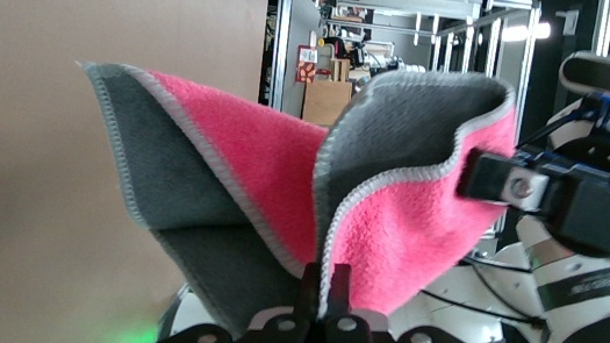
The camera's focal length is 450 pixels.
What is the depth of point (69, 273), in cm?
53.1
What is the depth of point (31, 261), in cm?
46.3
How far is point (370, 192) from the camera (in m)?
0.16
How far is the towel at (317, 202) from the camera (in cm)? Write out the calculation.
True size ≈ 16.4 cm
Edges: (125, 198), (503, 207)
Size in pixels = √((503 - 125)² + (207 - 198)²) = 378 px
Depth = focal length × true size / size in pixels = 450 × 16.4 / 378 = 19.5 cm
